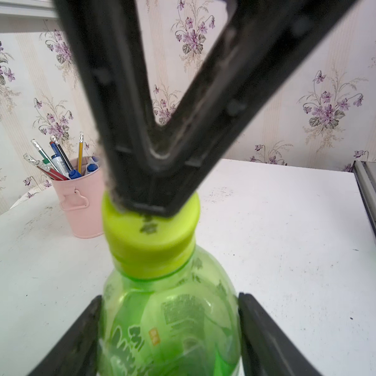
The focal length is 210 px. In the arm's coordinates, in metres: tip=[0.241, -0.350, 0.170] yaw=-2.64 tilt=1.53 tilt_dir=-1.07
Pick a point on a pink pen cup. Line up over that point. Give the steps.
Pink pen cup: at (83, 208)
Spot straight below the gripper: (175, 304)
Error right in the picture: about -0.165 m
Error up in the picture: about 0.238 m
Picture right, in the arm's axes = (cos(yaw), sin(yaw)) = (cos(-2.64), sin(-2.64)) = (-0.877, -0.481)
Picture up, in the arm's axes = (-sin(yaw), cos(yaw)) = (0.481, -0.877)
Move = error right * picture right + error up * picture up = -0.165 * (-0.877, -0.481) + 0.238 * (0.481, -0.877) = (0.259, -0.129) m
New position = tip + move = (0.241, -0.350) + (0.259, -0.129) = (0.500, -0.479) m
Length of the move = sqrt(0.259^2 + (-0.129)^2) = 0.289 m
Lined up already (within 0.02 m)? 0.289 >= 0.02, so no
